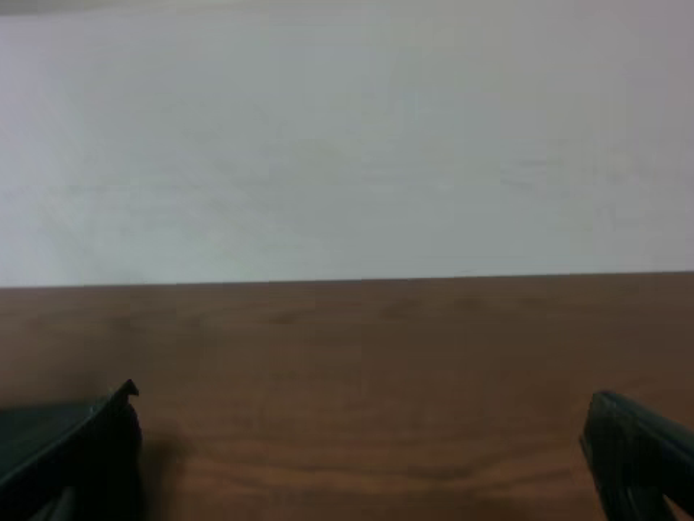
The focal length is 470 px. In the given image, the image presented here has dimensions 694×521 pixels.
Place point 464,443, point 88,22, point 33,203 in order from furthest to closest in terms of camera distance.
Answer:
point 33,203
point 88,22
point 464,443

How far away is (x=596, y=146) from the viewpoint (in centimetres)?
55.1

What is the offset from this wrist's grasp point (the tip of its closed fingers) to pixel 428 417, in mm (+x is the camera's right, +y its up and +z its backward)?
(67, -97, -295)

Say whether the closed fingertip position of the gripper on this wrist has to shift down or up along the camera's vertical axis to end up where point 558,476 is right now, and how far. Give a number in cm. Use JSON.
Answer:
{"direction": "down", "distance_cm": 11.8}

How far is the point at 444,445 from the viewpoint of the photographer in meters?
0.36

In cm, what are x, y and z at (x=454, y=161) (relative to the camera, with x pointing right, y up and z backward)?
(13.2, 12.1, -56.8)

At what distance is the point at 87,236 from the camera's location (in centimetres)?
64.5

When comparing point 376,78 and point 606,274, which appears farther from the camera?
point 606,274

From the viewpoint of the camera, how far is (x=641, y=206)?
0.57m

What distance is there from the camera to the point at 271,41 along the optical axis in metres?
0.53

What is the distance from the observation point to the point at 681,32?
500 millimetres

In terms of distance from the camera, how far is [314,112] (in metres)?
0.56

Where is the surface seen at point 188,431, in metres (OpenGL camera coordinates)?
(-0.132, -0.143, -0.394)

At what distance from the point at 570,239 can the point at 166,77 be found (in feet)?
1.76

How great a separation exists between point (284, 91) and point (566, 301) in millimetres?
416

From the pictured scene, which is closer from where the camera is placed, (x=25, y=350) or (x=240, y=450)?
(x=240, y=450)

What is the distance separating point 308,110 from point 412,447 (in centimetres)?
38.9

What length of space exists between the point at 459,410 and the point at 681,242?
413mm

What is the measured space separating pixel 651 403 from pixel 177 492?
0.38m

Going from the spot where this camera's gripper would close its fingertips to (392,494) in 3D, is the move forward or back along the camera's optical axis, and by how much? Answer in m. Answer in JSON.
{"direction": "forward", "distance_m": 0.228}

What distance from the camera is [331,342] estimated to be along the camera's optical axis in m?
0.51

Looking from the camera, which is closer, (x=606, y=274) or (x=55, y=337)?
(x=55, y=337)

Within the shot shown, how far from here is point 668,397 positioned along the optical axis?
0.39 metres

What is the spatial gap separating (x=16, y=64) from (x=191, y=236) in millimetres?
287

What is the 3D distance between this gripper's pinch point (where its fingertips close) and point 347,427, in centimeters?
30.9

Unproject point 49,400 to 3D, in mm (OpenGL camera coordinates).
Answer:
(-279, -131, -444)

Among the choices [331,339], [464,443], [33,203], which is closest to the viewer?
[464,443]
